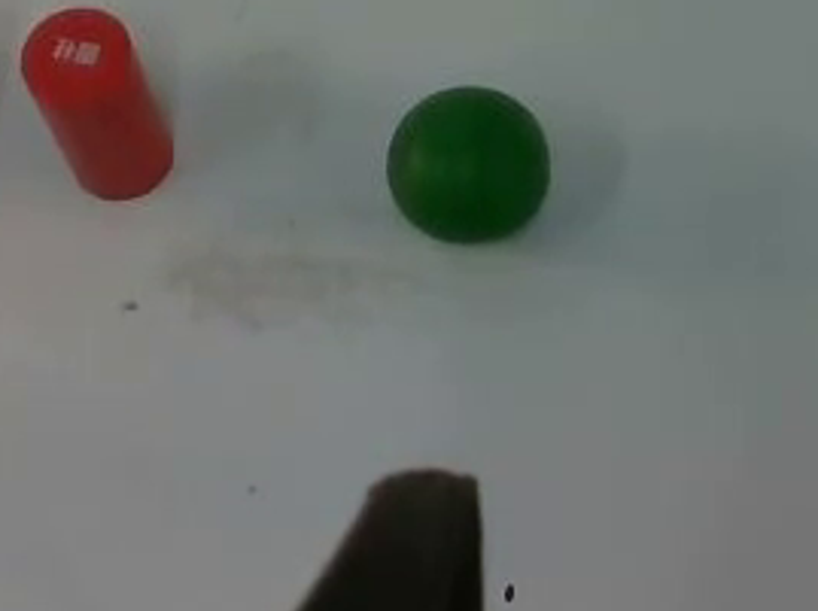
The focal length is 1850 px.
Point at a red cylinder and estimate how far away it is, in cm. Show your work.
Location: (80, 56)
Opposite edges: (49, 125), (145, 85)
Size in the image = √((145 - 49)² + (125 - 85)²) = 104 px
Actual size ≈ 2.6 cm
Depth = focal length · actual size / size in the image = 1850 · 2.6 / 104 = 46.2 cm
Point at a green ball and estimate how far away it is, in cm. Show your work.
Location: (472, 150)
Opposite edges: (387, 164), (548, 164)
Size in the image = 548 - 387 = 161 px
Actual size ≈ 4.4 cm
Depth = focal length · actual size / size in the image = 1850 · 4.4 / 161 = 50.6 cm
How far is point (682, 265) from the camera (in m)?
0.516
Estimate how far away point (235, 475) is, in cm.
48.7
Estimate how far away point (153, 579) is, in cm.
47.4
